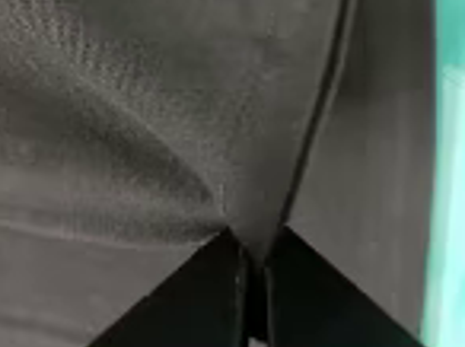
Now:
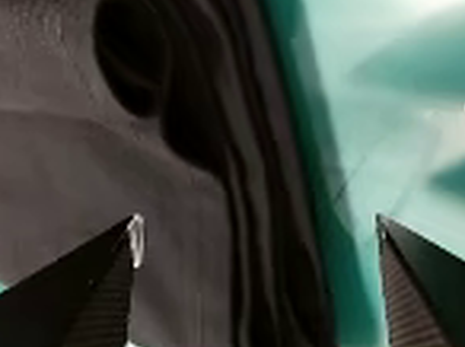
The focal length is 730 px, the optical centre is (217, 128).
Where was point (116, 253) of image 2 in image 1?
on the gripper
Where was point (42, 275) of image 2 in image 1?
on the gripper
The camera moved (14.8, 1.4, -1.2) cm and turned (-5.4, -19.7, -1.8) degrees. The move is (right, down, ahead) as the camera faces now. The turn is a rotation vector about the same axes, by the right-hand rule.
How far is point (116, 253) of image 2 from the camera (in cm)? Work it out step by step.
Match in image 1: it moves with the camera, so can't triangulate
Depth by eye ≈ 14.5 cm
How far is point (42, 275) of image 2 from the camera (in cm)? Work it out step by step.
Match in image 1: it moves with the camera, so can't triangulate
Depth by eye ≈ 13.1 cm
